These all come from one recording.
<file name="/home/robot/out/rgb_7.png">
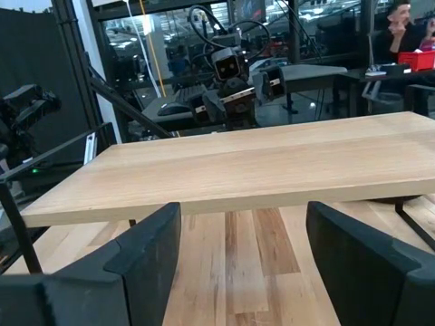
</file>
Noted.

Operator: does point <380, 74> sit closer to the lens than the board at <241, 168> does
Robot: No.
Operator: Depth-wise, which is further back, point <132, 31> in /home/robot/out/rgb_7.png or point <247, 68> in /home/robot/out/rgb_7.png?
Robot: point <132, 31> in /home/robot/out/rgb_7.png
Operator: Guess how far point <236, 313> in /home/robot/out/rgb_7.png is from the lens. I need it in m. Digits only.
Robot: 0.299
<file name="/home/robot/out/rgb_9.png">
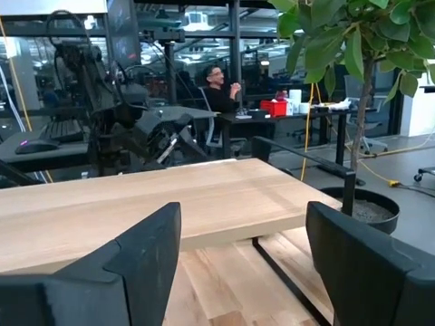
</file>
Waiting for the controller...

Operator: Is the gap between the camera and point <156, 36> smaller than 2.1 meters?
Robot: Yes.
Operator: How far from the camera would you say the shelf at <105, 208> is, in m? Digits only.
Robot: 0.283
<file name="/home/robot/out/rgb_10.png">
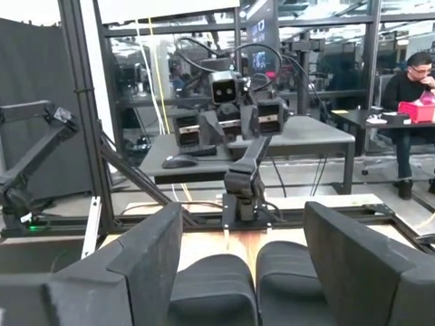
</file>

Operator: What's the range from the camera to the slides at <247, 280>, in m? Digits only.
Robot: 0.290
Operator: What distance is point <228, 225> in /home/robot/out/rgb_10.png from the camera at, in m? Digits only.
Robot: 0.754
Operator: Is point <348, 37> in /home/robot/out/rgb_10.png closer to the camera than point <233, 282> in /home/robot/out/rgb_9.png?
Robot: No.
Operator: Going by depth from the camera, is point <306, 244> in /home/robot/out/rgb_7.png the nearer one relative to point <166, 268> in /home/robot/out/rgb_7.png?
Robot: No.
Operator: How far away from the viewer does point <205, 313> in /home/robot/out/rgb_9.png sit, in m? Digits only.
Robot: 0.349
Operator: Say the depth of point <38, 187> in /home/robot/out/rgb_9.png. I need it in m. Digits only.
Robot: 0.355
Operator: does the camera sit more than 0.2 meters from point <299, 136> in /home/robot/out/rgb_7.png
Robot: Yes.
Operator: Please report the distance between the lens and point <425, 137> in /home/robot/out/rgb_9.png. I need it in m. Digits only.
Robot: 4.660
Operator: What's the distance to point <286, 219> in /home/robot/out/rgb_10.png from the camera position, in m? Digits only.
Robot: 0.779
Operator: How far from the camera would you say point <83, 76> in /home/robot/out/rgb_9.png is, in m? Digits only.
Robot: 0.671
